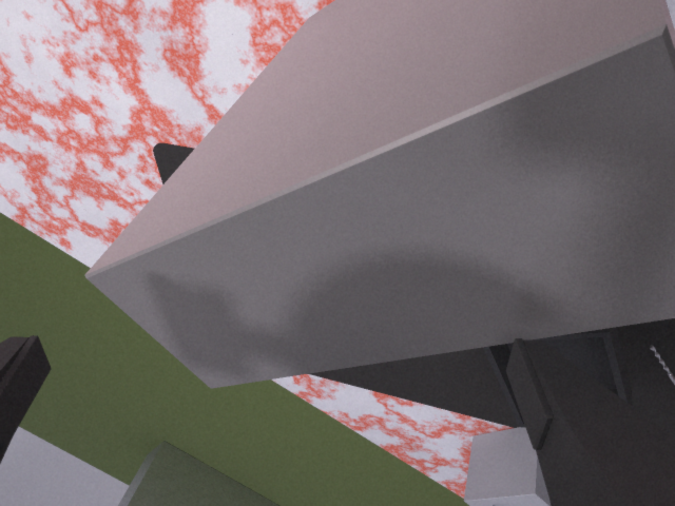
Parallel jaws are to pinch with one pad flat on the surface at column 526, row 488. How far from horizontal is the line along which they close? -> Approximately 0 deg.
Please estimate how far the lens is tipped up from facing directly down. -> Approximately 47 deg.
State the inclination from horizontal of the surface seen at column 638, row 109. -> Approximately 0 deg.
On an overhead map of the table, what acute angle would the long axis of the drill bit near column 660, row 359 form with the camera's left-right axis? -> Approximately 49 deg.
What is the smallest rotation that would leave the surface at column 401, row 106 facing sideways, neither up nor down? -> Approximately 0 deg.
